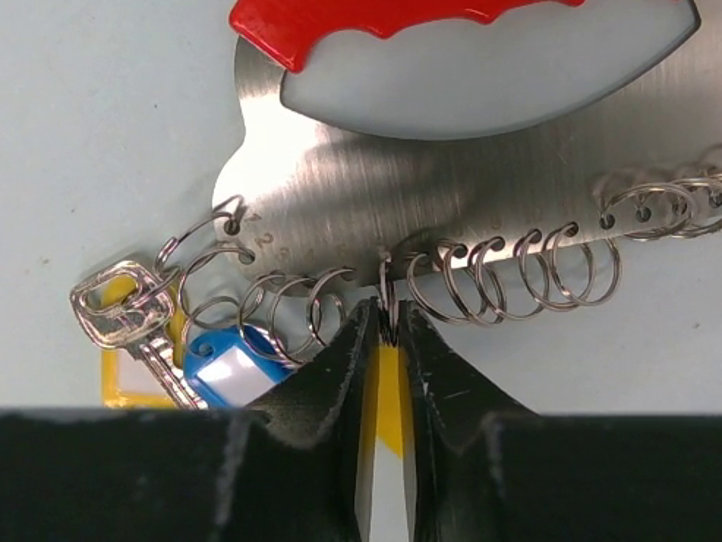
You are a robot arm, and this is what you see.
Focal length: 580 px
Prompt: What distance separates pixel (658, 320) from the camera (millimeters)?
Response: About 162 millimeters

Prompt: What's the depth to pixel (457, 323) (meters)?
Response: About 0.159 meters

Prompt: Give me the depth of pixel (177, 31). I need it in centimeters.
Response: About 13.4 centimeters

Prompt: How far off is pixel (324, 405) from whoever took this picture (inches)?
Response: About 3.3 inches

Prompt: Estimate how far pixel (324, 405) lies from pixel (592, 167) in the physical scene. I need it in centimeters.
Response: About 10.2 centimeters

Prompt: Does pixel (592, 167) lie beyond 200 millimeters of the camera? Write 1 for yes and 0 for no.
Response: 0

